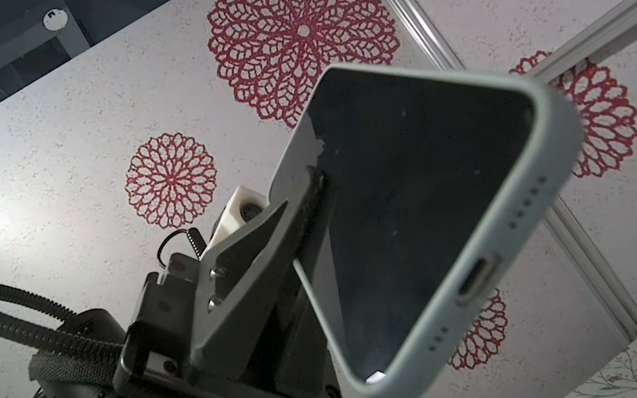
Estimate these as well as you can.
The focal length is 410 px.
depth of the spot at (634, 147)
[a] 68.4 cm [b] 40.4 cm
[a]

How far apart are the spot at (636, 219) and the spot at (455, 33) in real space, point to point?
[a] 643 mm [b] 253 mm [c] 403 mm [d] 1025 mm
[c]

